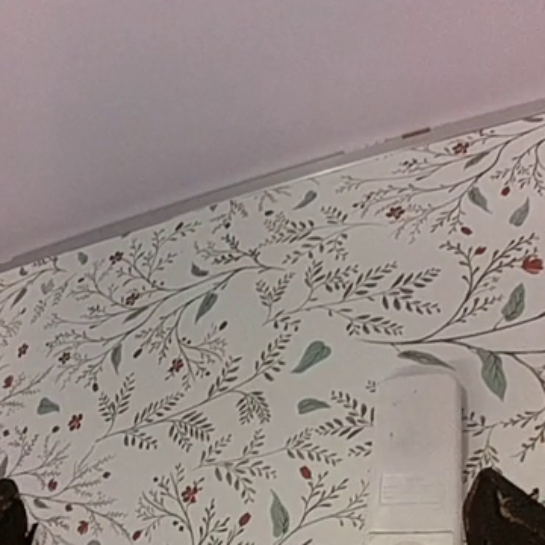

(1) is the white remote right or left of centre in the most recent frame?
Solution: Right.
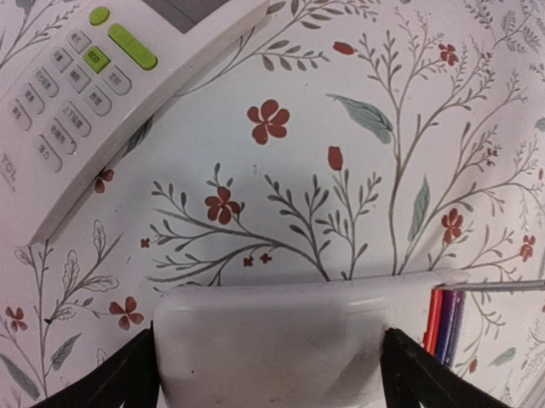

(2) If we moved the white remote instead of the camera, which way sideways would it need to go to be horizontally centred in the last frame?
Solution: Right.
